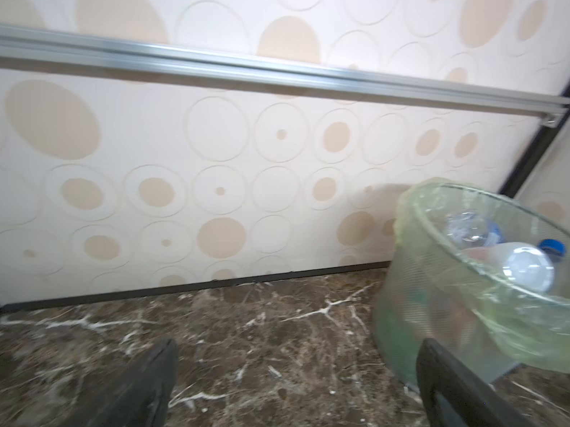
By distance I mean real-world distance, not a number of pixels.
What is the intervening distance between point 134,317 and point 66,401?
136 mm

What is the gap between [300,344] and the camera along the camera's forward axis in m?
0.468

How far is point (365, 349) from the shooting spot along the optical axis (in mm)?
472

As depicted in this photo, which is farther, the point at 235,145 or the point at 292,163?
the point at 292,163

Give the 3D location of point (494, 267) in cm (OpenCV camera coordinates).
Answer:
(23.8, 5.8, 26.3)

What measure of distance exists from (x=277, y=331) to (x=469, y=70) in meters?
0.611

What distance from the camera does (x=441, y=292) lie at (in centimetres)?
31.6

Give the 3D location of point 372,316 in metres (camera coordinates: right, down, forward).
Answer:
(0.192, 0.211, 0.518)

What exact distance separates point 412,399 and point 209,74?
58.6cm

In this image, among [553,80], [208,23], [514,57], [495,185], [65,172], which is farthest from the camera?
[495,185]

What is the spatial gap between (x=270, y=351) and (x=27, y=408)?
352 millimetres

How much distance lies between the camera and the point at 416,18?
38.6 cm

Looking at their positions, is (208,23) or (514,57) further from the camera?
(514,57)

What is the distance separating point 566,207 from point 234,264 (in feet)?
2.641

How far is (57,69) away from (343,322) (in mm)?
608

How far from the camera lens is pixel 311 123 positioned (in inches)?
17.77

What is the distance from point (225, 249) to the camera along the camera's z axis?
0.563 metres

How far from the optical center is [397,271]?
1.317 ft

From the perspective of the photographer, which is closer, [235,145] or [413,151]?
[235,145]

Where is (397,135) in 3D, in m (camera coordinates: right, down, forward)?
(0.240, -0.155, 0.502)

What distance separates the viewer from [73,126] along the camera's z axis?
0.372m

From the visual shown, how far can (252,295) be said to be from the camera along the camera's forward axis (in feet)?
1.799

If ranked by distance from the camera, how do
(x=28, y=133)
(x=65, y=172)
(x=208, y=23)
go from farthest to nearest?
(x=65, y=172), (x=28, y=133), (x=208, y=23)
